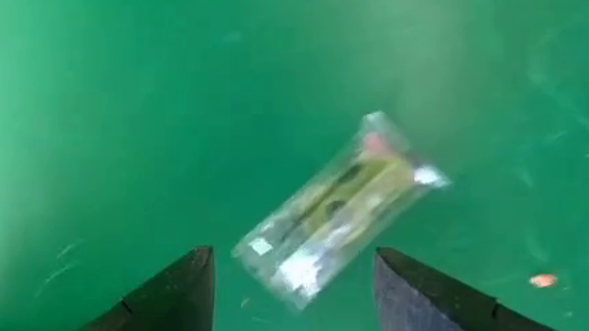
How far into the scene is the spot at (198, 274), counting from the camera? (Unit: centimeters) About 8.4 centimeters.
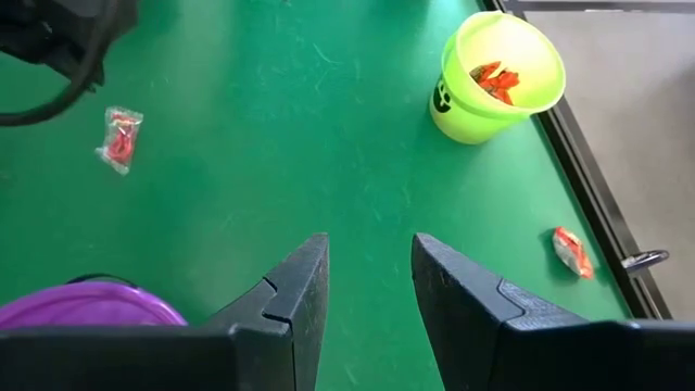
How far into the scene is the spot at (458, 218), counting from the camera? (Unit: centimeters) About 46.2 centimeters.
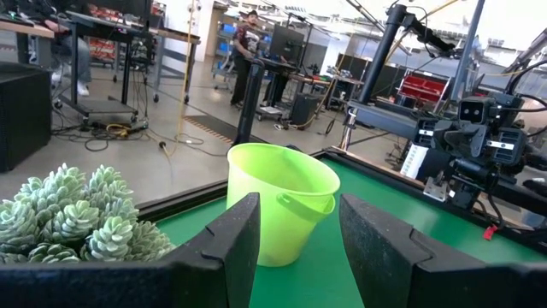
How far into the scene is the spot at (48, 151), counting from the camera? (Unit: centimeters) About 214.3 centimeters.
